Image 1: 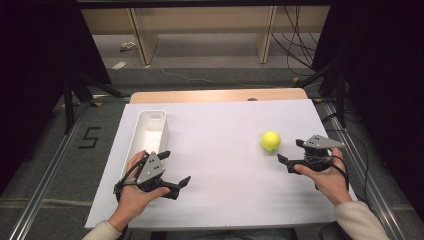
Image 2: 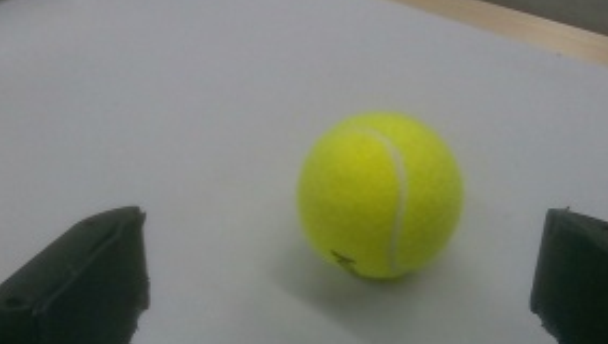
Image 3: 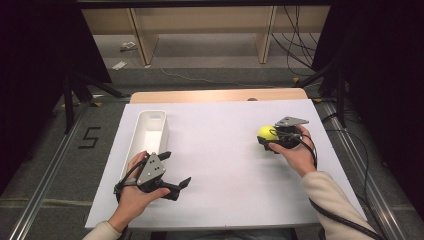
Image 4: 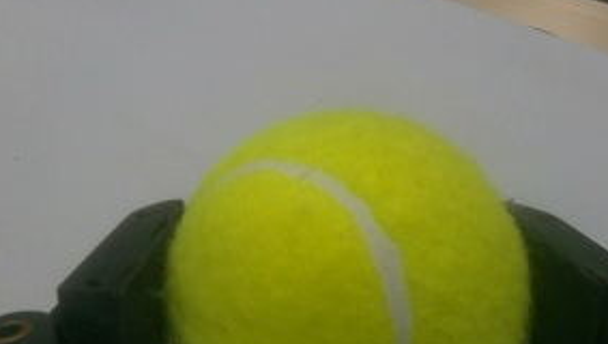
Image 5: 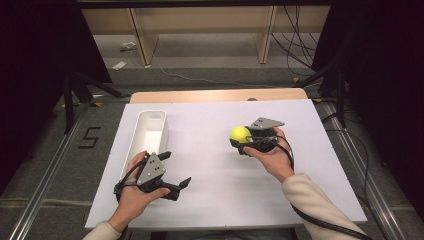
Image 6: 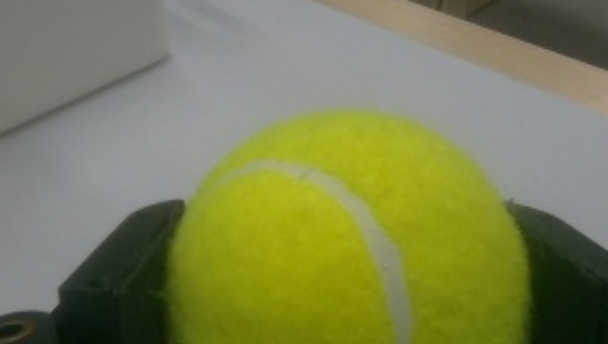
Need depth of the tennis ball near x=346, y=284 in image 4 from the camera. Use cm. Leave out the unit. 6.5
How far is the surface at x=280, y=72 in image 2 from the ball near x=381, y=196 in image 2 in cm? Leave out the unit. 17.9
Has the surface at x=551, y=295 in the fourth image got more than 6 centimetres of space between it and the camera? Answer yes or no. Yes.
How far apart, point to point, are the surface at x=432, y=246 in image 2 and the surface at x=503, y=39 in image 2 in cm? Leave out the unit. 24.7
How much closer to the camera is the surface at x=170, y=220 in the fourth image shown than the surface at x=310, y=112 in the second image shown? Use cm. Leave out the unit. 20.5
